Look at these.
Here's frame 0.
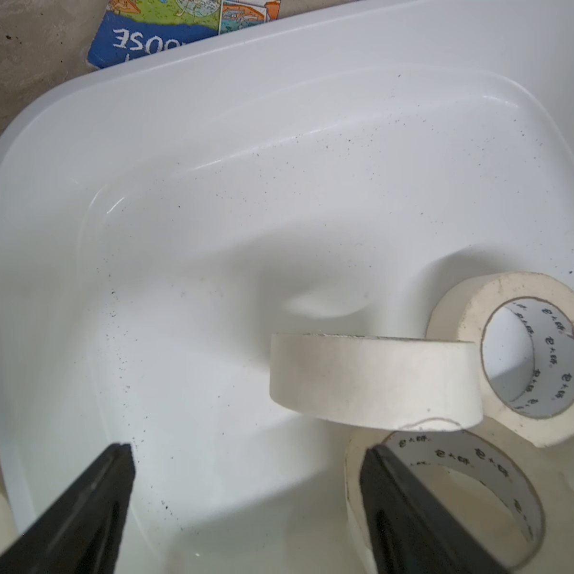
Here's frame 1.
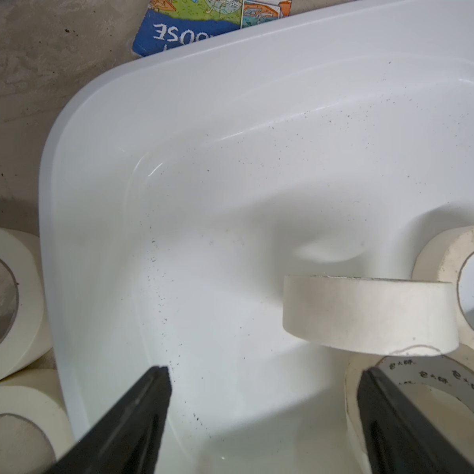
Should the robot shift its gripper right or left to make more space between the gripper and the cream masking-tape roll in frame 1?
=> Left
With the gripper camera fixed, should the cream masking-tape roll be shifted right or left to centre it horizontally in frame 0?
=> Left
